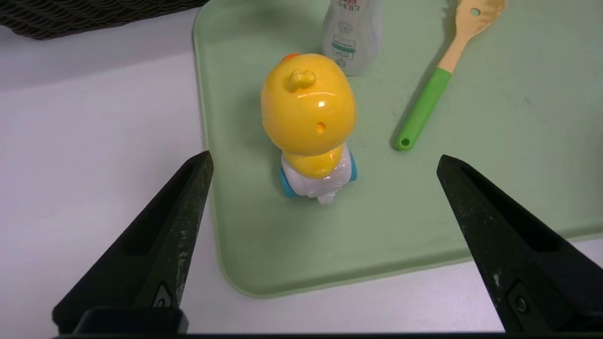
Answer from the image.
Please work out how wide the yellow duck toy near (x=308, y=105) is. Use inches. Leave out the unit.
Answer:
1.7
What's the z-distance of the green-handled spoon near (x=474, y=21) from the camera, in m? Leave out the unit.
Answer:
0.263
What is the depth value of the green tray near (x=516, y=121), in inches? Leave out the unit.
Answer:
9.8
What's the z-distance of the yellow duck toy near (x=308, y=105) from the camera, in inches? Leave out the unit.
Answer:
5.4
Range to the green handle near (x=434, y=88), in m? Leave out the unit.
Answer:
0.245
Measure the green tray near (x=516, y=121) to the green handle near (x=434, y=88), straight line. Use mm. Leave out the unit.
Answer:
74
